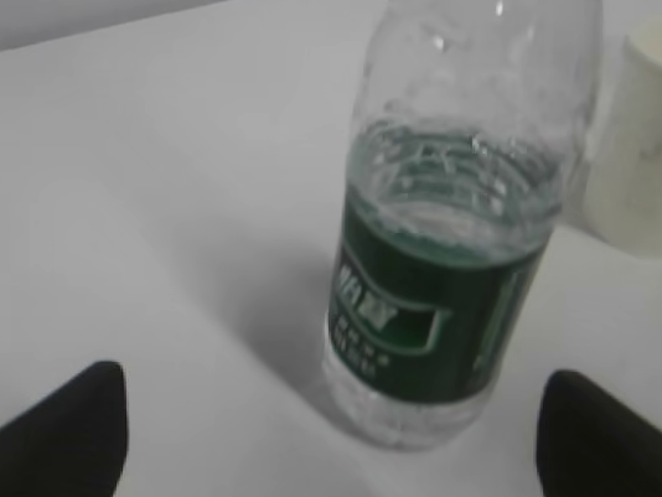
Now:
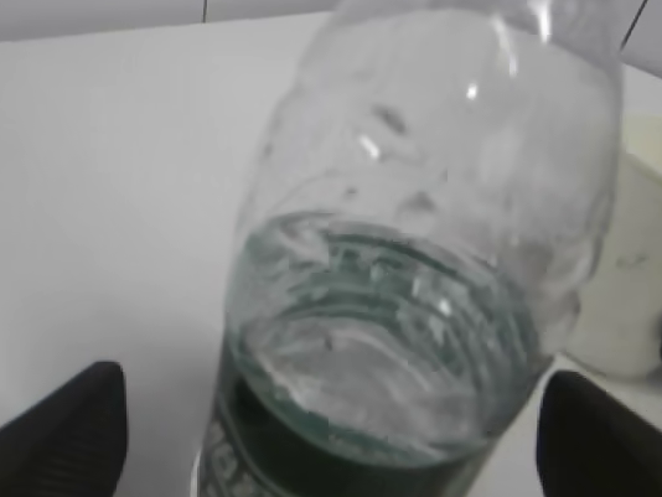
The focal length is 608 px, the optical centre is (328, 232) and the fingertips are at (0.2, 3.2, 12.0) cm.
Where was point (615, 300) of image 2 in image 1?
[641, 188]
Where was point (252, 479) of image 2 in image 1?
[372, 295]
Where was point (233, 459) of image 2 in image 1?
[358, 286]
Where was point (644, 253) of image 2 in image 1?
[659, 143]
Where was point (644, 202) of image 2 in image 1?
[653, 96]
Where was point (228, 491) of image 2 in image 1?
[355, 313]
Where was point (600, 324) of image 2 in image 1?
[631, 211]
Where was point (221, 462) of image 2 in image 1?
[348, 295]
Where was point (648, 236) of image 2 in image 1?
[661, 126]
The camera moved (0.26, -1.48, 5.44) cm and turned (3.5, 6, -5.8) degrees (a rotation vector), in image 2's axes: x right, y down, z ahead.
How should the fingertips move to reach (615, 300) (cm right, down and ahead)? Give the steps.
In image 1: (641, 188)
Lens distortion: small
Corrected for the turn = (641, 188) rotated by (-3.5, -6, 5.8) degrees = (565, 254)
Disparity in x = 565 − 615 = -50 px
Pixels from centre = 565 − 328 = 237 px
Depth = (focal length × move right − pixels from centre × move ahead) / disparity = (608 × 0.26 − 237 × 5.44) / (-50) = (158.08 − 1289.28) / (-50) = -1131.2 / (-50) = 22.6 cm
Right of the camera = (x − centre x) × depth / focal length = (615 − 328) × 22.6 / 608 = 10.7 cm
Down from the camera = (y − centre y) × depth / focal length = (300 − 232) × 22.6 / 608 = 2.5 cm
From the fingertips = (right, down, depth) − fingertips = (10.7, 2.5, 22.6) − (0.2, 3.2, 12.0) = (10.5, -0.7, 10.6) cm
Between the fingers? no
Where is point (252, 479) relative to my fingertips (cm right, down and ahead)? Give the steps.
In image 1: (372, 295)
Lens distortion: small
Corrected for the turn = (372, 295) rotated by (-3.5, -6, 5.8) degrees = (300, 334)
Disparity in y = 334 − 479 = -145 px
Pixels from centre = 334 − 232 = 102 px
Depth = (focal length × move down − pixels from centre × move ahead) / disparity = (608 × (-1.48) − 102 × 5.44) / (-145) = (-899.84 − 554.88) / (-145) = -1454.72 / (-145) = 10.0 cm
Right of the camera = (x − centre x) × depth / focal length = (252 − 328) × 10.0 / 608 = -1.2 cm
Down from the camera = (y − centre y) × depth / focal length = (479 − 232) × 10.0 / 608 = 4.1 cm
From the fingertips = (right, down, depth) − fingertips = (-1.2, 4.1, 10.0) − (0.2, 3.2, 12.0) = (-1.4, 0.9, -2.0) cm
Between the fingers? yes
